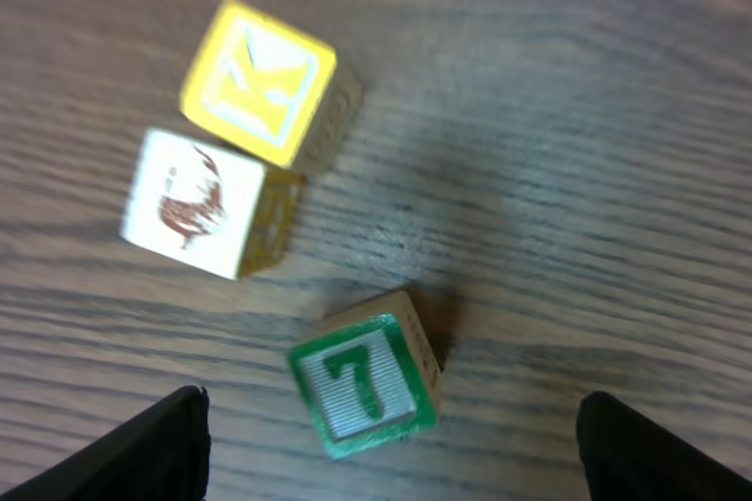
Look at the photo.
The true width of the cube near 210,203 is 4.1 centimetres.
